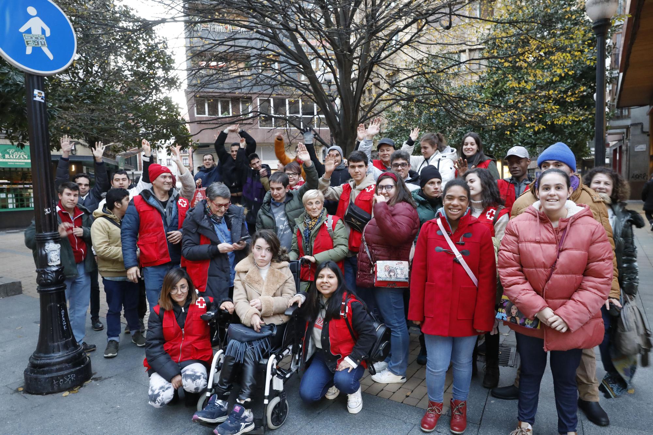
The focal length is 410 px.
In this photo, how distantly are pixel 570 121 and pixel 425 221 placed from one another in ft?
32.6

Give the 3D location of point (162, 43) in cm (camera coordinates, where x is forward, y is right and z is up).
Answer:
(809, -321, 340)

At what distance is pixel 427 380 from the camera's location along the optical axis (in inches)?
123

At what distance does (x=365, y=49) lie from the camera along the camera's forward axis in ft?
24.8

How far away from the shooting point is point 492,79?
16.1m

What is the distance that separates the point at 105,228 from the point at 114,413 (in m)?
2.16

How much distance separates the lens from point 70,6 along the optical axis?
22.9 ft

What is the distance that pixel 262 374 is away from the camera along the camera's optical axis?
10.5 feet

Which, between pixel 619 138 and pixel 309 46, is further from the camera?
pixel 619 138

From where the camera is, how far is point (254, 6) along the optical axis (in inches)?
228

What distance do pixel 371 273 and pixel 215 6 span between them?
4817 millimetres

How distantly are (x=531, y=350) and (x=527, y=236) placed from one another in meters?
0.79

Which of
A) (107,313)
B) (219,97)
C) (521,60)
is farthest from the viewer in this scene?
(219,97)

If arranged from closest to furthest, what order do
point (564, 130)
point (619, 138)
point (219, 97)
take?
point (219, 97), point (564, 130), point (619, 138)

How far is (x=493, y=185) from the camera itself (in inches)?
141

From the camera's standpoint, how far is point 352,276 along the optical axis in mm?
4344

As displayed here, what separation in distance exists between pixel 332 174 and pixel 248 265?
6.46 ft

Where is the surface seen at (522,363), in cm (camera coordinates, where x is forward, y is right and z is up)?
(285, 135, -100)

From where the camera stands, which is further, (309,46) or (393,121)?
(393,121)

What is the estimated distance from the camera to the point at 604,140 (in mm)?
6078

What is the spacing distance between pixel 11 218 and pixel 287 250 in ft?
66.5

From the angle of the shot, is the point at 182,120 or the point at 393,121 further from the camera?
the point at 393,121

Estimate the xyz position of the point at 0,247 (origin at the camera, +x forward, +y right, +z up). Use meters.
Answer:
(13.00, -10.24, -0.94)
